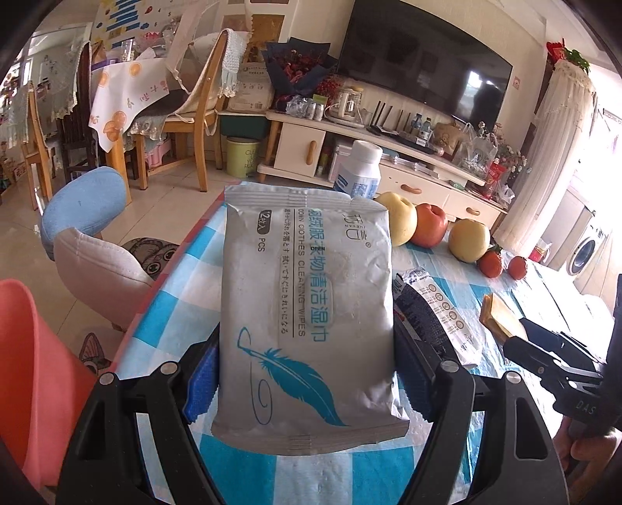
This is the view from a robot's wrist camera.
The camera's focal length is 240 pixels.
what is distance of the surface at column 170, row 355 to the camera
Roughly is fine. 0.16 metres.
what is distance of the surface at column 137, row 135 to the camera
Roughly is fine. 0.91 metres.
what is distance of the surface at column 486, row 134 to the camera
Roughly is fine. 1.15 metres.
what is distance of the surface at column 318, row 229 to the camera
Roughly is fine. 0.11 metres.
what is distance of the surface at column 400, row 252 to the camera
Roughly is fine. 0.35 metres.
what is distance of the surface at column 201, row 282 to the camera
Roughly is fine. 0.22 metres.
